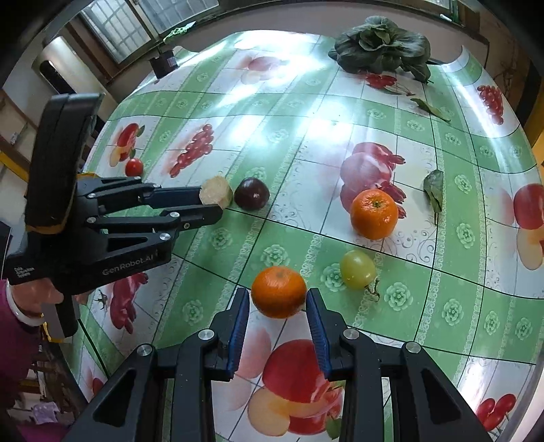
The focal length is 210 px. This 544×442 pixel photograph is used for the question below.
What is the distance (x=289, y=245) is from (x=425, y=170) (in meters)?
0.151

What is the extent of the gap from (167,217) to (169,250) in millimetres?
30

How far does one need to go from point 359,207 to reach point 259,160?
0.115 meters

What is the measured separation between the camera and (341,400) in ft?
0.367

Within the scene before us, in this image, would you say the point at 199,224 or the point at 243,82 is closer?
the point at 199,224

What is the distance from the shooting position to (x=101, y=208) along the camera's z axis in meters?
0.126

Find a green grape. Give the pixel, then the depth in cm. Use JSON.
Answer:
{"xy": [357, 269], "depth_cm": 12.6}

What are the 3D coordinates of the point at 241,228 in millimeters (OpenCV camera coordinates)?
(-27, -11, 178)

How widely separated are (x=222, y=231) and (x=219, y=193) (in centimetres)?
3.4

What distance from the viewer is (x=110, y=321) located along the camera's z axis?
18.4 cm

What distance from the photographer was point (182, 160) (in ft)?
0.776

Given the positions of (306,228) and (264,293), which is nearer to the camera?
(264,293)

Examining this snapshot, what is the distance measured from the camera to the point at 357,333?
7.5 cm

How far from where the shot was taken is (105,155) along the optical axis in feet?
0.959

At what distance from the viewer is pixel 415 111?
0.592 feet

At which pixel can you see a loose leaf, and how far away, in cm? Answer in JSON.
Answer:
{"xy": [434, 190], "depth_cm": 14.2}

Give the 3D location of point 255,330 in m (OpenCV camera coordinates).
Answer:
(-0.013, 0.067, 0.146)

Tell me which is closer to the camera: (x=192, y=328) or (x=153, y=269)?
(x=192, y=328)

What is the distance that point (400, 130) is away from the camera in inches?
6.93
